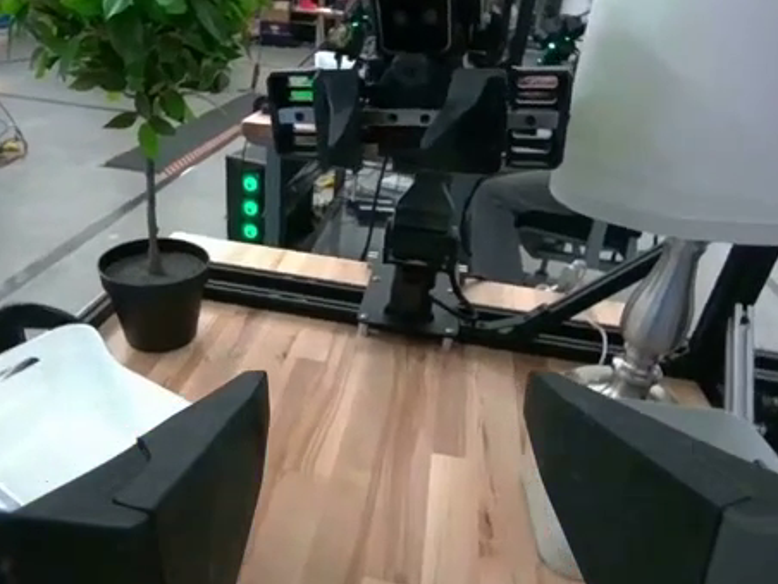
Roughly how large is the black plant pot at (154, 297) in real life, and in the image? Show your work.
Real size ≈ 13.1 cm
Opposite edges: (154, 236), (154, 352)
Size in the image = 352 − 236 = 116 px
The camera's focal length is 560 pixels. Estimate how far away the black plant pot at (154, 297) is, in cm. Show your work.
Distance = focal length × real size / size in the image = 560 × 13.1 / 116 = 63.2 cm
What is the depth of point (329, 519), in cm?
46.9
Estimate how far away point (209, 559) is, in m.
0.072
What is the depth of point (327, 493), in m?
0.493
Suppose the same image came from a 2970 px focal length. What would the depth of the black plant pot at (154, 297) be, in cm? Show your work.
Distance = focal length × real size / size in the image = 2970 × 13.1 / 116 = 335.4 cm
